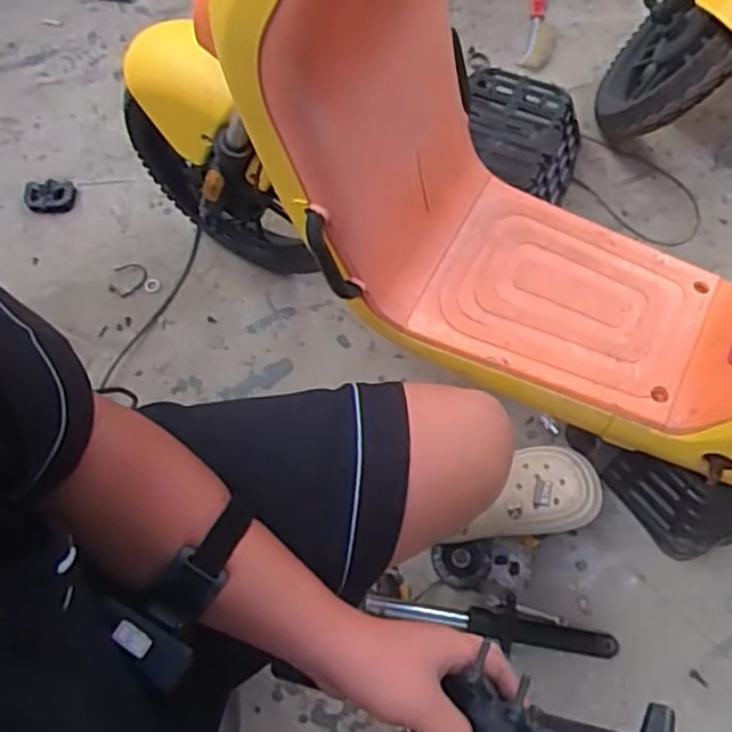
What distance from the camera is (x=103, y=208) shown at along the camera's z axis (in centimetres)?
126.7

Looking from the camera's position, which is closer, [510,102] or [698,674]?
[698,674]

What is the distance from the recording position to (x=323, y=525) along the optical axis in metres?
0.500

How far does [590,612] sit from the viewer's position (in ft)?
3.342

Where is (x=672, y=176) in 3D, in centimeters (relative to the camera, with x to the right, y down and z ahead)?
(57.4, -35.6, 131.9)

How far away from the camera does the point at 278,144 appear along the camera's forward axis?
686 millimetres

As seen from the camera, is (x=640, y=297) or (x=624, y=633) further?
(x=624, y=633)

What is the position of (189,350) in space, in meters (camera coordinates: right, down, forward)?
(-0.292, -0.026, 1.168)

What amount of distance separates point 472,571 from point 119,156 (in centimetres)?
95.5

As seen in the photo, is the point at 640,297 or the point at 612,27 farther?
the point at 612,27

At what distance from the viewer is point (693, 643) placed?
1015 mm

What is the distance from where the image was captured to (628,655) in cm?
99.1

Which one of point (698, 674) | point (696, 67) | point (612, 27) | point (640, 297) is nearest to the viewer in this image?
point (640, 297)

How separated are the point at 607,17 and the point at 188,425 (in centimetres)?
141.2

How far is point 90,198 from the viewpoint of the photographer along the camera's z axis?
1270 millimetres

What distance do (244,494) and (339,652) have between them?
0.420ft

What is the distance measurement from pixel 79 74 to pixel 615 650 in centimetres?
138.8

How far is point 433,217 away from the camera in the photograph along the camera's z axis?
0.876 m

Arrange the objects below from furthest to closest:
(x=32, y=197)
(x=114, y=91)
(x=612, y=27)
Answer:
(x=612, y=27), (x=114, y=91), (x=32, y=197)

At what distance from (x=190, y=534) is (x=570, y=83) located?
1.280 m

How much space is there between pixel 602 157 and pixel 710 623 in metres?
0.838

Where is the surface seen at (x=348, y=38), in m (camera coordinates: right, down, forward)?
(-0.014, -0.262, 0.562)

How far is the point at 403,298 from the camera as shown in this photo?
88.2 centimetres
